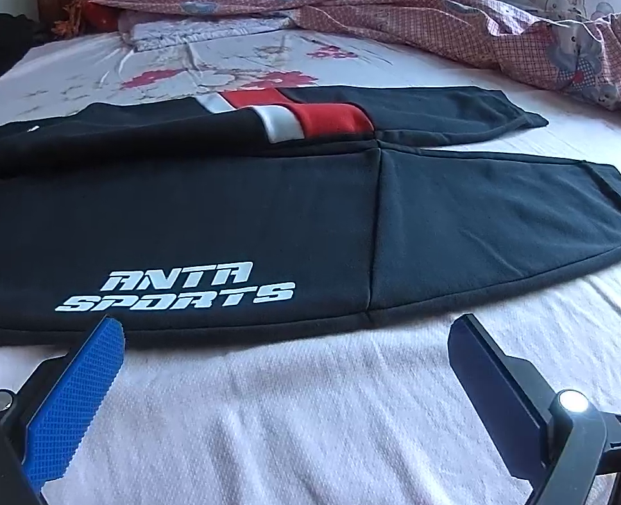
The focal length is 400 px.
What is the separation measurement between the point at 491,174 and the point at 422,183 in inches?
3.15

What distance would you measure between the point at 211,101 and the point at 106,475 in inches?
16.07

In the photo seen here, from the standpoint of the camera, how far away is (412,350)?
0.199 meters

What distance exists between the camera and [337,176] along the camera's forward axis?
31.5cm

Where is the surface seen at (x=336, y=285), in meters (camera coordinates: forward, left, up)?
(0.225, -0.015, -0.019)

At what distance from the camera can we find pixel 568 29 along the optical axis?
510 millimetres

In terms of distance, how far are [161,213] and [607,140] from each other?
1.888 ft

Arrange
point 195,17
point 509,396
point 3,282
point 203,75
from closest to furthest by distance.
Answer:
1. point 509,396
2. point 3,282
3. point 203,75
4. point 195,17

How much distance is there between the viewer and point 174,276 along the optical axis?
228 millimetres

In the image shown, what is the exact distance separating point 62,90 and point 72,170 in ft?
1.207

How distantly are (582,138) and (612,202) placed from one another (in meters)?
0.170

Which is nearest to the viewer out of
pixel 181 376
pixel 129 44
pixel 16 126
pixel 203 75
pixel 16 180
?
pixel 181 376

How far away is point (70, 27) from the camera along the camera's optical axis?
3.158ft

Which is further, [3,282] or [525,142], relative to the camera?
[525,142]

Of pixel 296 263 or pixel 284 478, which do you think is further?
pixel 296 263

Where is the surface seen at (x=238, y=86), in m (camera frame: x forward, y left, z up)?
(0.521, 0.102, 0.236)

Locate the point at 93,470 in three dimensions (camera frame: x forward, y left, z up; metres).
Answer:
(0.136, 0.092, -0.100)

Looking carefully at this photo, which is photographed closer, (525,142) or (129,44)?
(525,142)

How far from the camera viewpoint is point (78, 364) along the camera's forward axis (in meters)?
0.082

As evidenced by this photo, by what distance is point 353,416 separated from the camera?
0.562 ft

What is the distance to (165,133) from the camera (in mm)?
320

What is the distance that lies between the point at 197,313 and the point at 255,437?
75mm

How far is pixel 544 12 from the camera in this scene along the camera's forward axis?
106.6 cm
